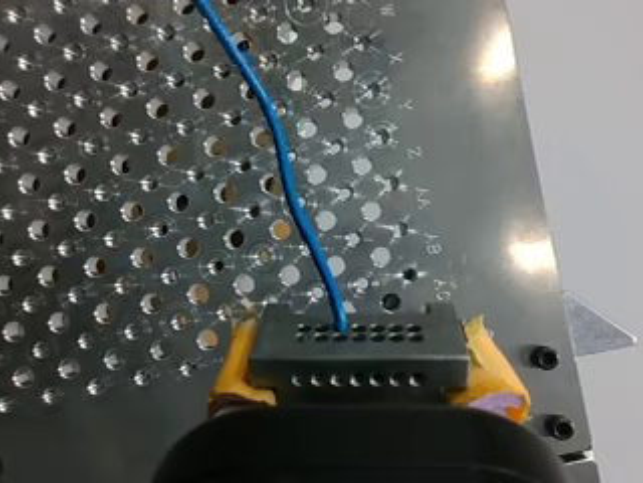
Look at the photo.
how far the spot at (213, 252) from the spot at (264, 365)
[a] 2.9 inches
[b] 1.3 inches
[c] 6.1 inches
[d] 0.6 inches
[c]
How far from the camera would you say the spot at (139, 190) is?
[a] 20.1 inches
[b] 10.3 inches
[b]
quick check: the spot at (213, 252) or the black connector at (362, 341) closer to cam?
[a] the black connector at (362, 341)
[b] the spot at (213, 252)
[a]
Between the spot at (264, 365) and the spot at (9, 268), what's closest to the camera?
[a] the spot at (9, 268)
[b] the spot at (264, 365)
[b]
Quick one: depth of the spot at (71, 35)?
[a] 15.7 inches
[b] 23.7 inches
[c] 10.4 inches
[d] 6.8 inches
[c]
Distance of the spot at (467, 316) from the lens?
[a] 20.9 inches
[b] 10.0 inches
[b]
